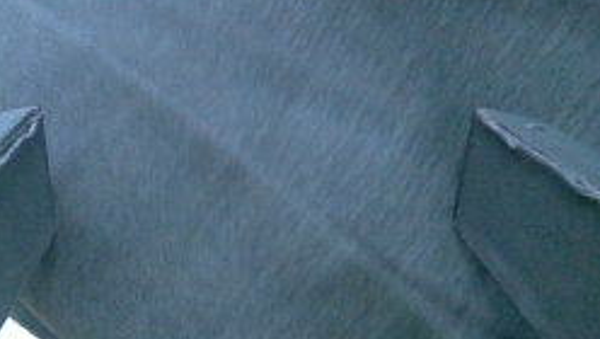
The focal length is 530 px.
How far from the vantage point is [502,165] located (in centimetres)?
9.9

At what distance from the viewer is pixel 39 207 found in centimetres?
9.5

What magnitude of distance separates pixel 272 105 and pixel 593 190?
79 millimetres

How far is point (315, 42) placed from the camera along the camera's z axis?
0.151m

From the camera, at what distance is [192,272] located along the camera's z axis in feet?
0.360

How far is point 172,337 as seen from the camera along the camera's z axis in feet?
0.338

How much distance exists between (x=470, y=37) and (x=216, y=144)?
7.3 cm

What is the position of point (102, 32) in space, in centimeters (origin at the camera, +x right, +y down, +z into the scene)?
(-5.9, -4.1, 15.0)

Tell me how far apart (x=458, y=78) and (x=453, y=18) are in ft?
0.063

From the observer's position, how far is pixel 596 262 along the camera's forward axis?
79 mm

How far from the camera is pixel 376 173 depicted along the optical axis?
126mm

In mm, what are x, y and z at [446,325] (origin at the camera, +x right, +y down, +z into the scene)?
(27, 29, 106)

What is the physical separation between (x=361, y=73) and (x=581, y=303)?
0.081 metres

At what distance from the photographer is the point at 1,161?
0.078m

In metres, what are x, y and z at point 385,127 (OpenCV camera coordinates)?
(0.021, -0.011, 0.134)

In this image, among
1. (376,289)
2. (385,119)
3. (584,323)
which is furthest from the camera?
(385,119)

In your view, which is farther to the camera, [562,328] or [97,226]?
[97,226]

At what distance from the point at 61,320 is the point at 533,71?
12.6 centimetres

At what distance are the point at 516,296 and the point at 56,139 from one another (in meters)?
0.103

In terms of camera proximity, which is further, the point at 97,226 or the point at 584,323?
the point at 97,226

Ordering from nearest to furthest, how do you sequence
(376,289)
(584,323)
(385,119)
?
(584,323) < (376,289) < (385,119)

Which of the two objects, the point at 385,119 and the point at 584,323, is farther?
the point at 385,119

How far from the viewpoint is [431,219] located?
0.118m
